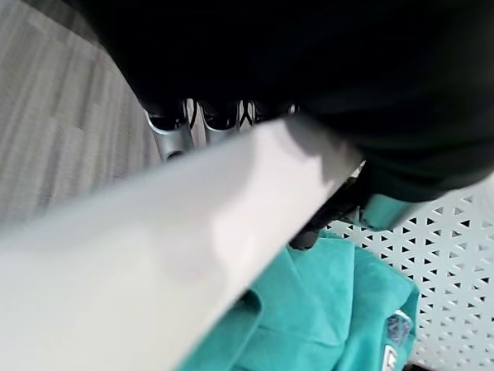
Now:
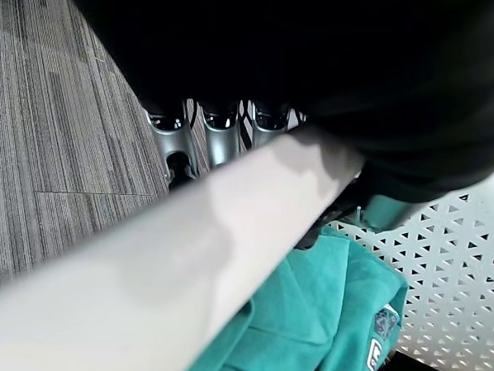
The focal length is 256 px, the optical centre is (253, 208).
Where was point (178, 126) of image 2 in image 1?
on the gripper
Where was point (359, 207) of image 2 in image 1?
on the gripper
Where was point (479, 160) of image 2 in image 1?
on the gripper
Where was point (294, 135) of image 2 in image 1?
on the gripper
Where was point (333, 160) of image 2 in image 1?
moved
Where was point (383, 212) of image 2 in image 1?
on the gripper
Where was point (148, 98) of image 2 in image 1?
on the gripper
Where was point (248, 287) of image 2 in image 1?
on the gripper
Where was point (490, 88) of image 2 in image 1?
on the gripper
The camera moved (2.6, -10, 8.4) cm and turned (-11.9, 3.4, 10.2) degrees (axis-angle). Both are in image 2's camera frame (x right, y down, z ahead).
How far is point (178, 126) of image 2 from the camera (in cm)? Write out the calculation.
Match in image 1: it moves with the camera, so can't triangulate
Depth by eye ≈ 10.8 cm
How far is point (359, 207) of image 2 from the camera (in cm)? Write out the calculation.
Match in image 1: it moves with the camera, so can't triangulate
Depth by eye ≈ 10.2 cm
